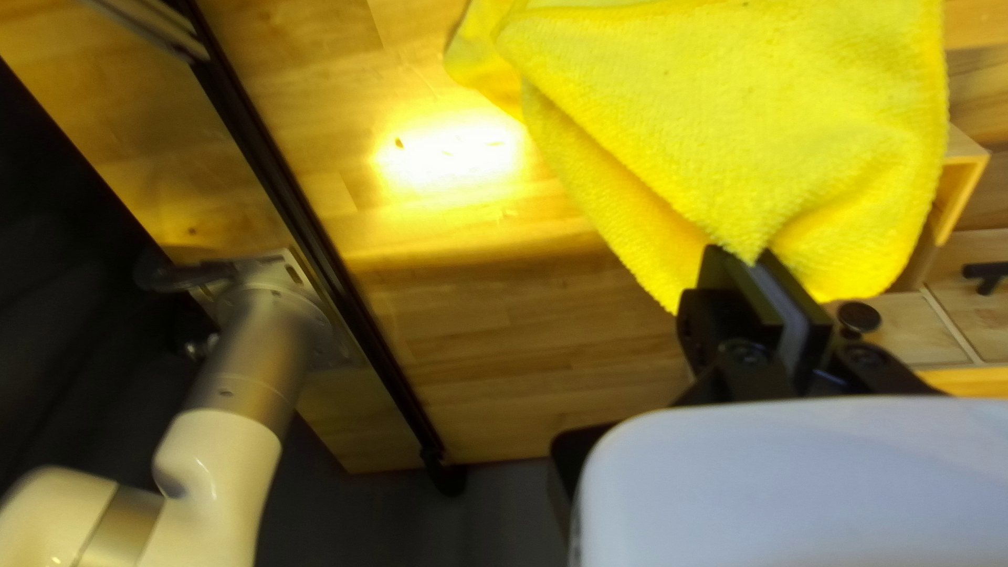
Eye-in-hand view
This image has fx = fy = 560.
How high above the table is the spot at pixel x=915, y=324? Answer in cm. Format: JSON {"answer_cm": 9.0}
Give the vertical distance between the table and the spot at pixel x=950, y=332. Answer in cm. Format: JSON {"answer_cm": 10.1}
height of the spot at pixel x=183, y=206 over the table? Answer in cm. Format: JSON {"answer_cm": 0.0}
